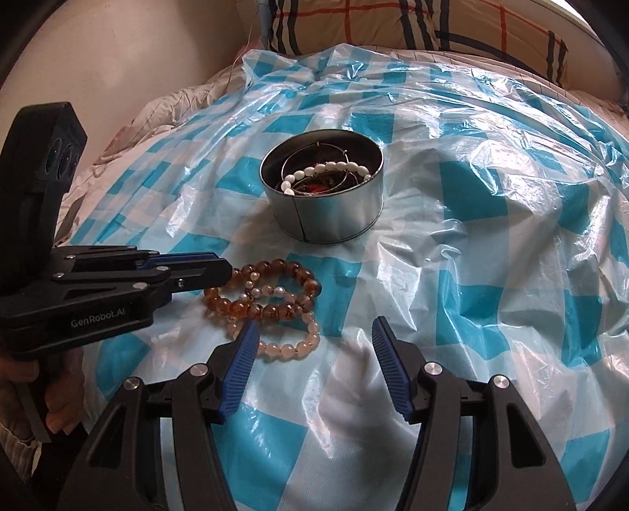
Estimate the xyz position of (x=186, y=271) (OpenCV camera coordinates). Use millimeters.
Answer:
(-74, 5, 125)

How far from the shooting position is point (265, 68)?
566mm

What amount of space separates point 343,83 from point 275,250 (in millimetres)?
447

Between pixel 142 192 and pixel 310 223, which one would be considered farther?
pixel 142 192

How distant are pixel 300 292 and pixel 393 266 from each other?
0.063m

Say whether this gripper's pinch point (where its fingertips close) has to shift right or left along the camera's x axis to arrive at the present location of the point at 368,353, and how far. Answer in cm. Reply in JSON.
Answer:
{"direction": "right", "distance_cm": 2.7}

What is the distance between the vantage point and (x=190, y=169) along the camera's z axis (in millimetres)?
293

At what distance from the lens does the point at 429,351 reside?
0.110 metres

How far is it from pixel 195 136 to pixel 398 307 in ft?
1.323

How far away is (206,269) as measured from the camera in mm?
136

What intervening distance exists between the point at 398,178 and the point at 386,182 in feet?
0.042

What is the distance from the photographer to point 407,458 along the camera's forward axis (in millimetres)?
77

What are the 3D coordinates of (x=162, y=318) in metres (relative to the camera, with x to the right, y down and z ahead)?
(-0.111, 0.039, 0.147)

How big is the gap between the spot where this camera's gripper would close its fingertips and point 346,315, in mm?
21

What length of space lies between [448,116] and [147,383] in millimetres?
388

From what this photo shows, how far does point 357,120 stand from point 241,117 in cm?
22.5

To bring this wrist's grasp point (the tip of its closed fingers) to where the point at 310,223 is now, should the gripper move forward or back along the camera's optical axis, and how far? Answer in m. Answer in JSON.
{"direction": "forward", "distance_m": 0.044}

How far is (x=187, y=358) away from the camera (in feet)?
0.420

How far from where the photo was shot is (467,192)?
15.9 cm

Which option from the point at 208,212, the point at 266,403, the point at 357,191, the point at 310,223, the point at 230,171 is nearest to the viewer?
the point at 266,403

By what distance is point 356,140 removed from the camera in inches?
7.50

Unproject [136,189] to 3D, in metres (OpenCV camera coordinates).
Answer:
(-0.275, -0.114, 0.282)

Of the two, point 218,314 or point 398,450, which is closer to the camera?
point 398,450

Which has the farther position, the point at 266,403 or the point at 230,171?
the point at 230,171

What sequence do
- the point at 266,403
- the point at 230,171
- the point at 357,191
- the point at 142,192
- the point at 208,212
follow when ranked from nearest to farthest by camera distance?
the point at 266,403 → the point at 357,191 → the point at 208,212 → the point at 230,171 → the point at 142,192

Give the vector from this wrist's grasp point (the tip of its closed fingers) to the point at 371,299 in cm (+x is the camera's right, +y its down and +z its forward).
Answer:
(3.2, -1.5, 1.2)

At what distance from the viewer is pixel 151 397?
6.1cm
